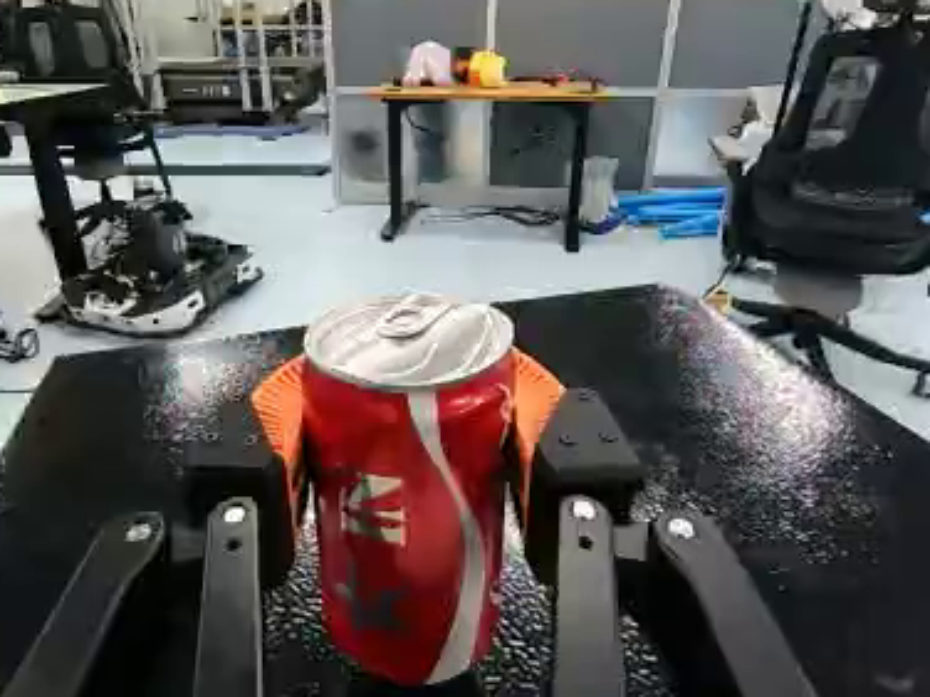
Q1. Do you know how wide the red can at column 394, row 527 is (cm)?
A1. 5

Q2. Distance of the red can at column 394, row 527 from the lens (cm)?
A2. 15

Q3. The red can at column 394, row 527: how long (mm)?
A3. 112

